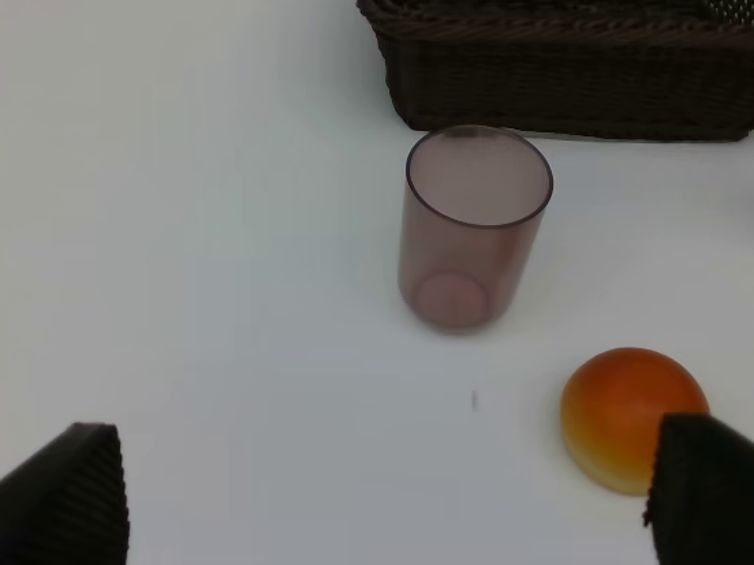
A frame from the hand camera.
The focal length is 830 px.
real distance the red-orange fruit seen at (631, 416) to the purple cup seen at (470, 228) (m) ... 0.113
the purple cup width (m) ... 0.065
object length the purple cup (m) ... 0.110
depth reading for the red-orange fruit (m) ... 0.382
